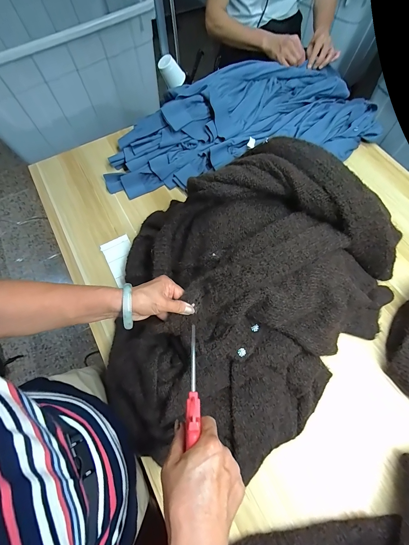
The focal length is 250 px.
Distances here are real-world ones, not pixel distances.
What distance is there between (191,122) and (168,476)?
0.790m

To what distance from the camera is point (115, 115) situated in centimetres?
134.8

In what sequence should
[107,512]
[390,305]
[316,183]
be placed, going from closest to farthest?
[107,512] < [316,183] < [390,305]

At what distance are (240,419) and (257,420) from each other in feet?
0.100

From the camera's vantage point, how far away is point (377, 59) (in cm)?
159.3

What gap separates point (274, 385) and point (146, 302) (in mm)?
296

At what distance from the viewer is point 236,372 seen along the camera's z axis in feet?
1.579

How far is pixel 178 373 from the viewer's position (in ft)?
1.636

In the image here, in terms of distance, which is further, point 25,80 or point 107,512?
point 25,80

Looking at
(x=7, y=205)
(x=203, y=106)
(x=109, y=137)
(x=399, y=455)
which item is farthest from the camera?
(x=7, y=205)

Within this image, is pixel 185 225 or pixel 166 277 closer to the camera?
pixel 166 277

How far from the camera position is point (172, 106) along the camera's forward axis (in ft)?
2.352

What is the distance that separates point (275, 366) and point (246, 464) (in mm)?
174

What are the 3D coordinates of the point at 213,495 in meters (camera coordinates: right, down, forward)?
(0.009, 0.217, 0.239)

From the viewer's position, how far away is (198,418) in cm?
29.1

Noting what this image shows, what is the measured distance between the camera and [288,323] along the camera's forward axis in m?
0.484

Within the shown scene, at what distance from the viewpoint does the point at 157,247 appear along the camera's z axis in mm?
533

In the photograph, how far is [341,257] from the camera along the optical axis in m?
0.474

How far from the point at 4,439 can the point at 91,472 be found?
13.2cm

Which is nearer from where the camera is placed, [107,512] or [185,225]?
[107,512]

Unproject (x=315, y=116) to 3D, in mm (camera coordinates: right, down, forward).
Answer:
(329, -465, 733)

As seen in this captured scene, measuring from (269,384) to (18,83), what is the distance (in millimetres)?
1413

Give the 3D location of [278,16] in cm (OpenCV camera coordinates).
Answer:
(28.8, -100.3, 96.6)
